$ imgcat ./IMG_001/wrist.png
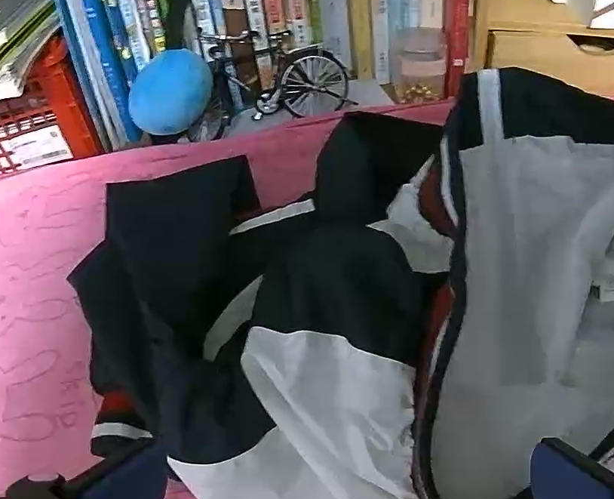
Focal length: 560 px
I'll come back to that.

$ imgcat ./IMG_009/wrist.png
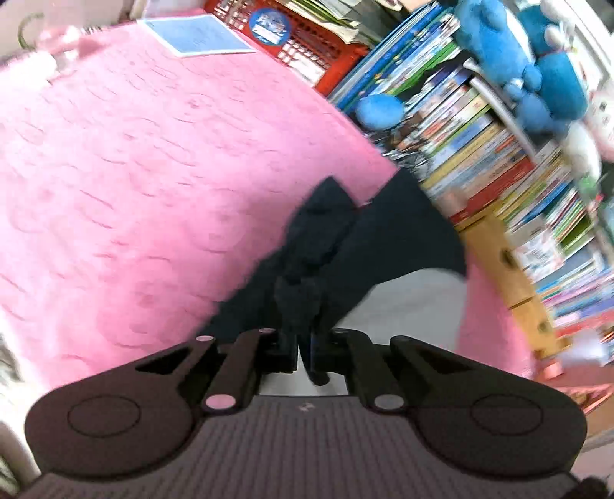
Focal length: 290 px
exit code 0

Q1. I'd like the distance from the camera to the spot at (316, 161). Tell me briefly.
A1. The spot at (316, 161) sits about 40.8 cm away.

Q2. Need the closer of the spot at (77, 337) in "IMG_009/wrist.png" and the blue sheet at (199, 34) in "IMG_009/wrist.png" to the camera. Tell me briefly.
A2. The nearer one is the spot at (77, 337) in "IMG_009/wrist.png".

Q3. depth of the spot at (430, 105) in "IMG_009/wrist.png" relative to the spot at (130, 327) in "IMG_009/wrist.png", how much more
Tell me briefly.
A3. 29.0 cm, approximately.

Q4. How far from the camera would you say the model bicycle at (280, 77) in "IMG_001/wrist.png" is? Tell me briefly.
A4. 50.7 cm or so.

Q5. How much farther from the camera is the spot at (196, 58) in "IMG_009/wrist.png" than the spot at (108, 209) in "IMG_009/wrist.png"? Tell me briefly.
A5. Around 15.5 cm deeper.

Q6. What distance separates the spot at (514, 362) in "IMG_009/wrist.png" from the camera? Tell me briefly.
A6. The spot at (514, 362) in "IMG_009/wrist.png" sits about 52.1 cm away.

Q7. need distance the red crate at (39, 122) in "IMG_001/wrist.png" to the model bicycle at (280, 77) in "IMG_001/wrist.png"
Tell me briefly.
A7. Around 22.9 cm.

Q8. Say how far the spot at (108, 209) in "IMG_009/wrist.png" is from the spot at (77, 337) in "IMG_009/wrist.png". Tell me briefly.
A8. Around 12.0 cm, point to point.

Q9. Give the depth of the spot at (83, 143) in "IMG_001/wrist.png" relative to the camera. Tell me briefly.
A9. Somewhere near 49.9 cm.

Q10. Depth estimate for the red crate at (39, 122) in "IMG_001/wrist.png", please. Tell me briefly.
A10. Maybe 47.6 cm.

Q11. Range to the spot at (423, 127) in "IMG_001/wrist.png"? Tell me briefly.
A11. I'd estimate 45.0 cm.

